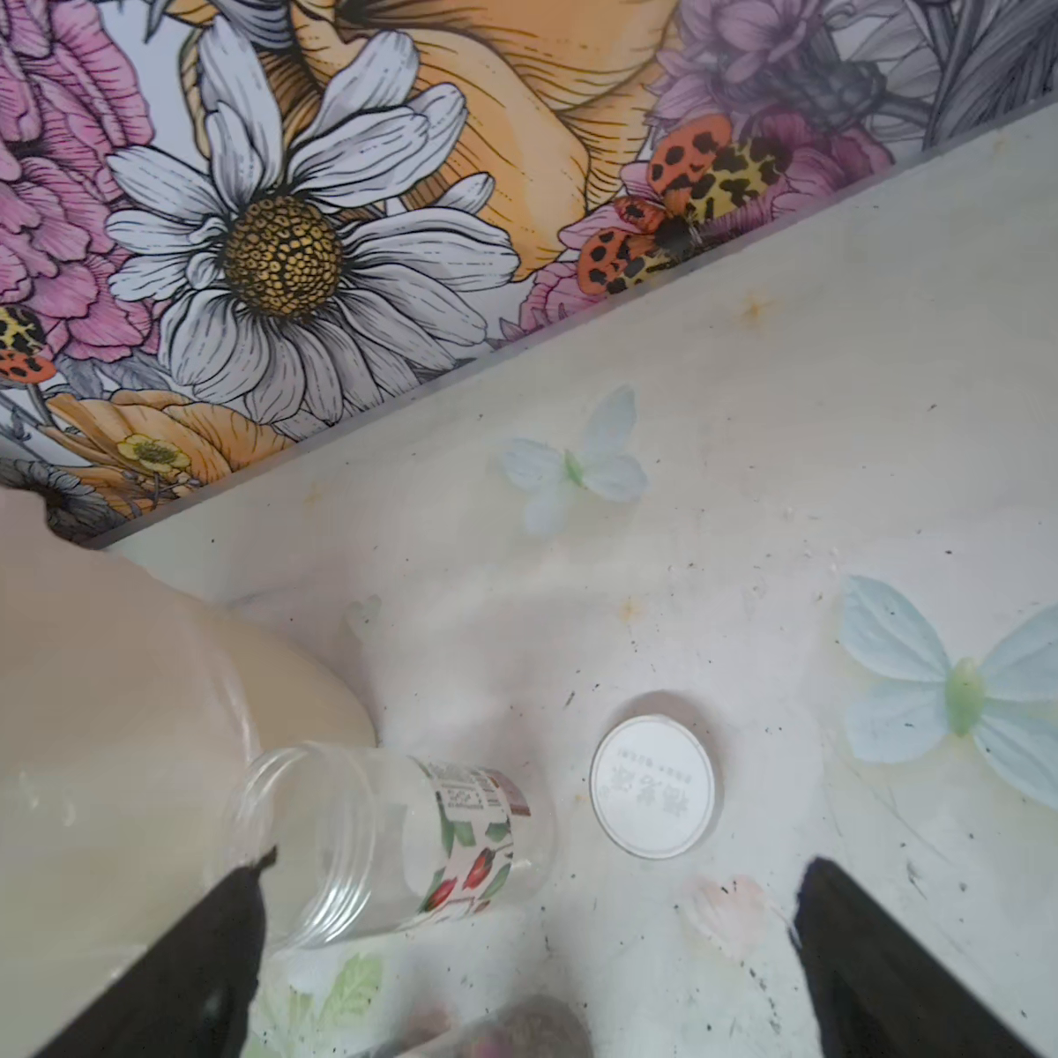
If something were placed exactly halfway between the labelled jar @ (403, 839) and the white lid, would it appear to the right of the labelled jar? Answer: Yes
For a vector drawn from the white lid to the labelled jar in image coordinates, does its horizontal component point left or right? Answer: Left
